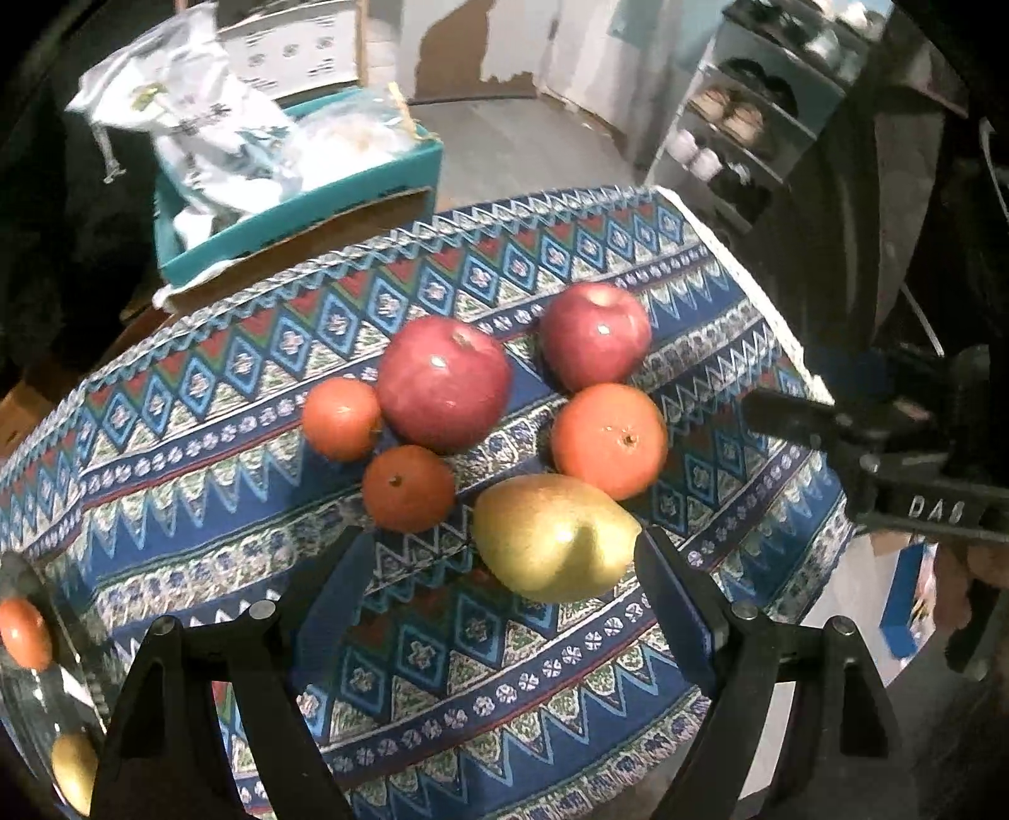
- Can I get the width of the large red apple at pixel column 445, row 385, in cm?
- Just about 6.7 centimeters.
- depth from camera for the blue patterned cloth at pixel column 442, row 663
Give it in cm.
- Close to 17.4 centimeters.
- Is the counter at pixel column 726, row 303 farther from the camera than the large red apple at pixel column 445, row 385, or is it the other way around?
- That's the counter.
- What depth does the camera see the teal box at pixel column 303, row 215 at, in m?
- 0.322 meters or so.
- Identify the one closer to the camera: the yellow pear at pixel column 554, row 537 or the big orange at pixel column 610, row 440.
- The yellow pear is the nearer one.
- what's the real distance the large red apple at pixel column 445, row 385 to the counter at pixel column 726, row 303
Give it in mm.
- Estimated: 280 millimeters.
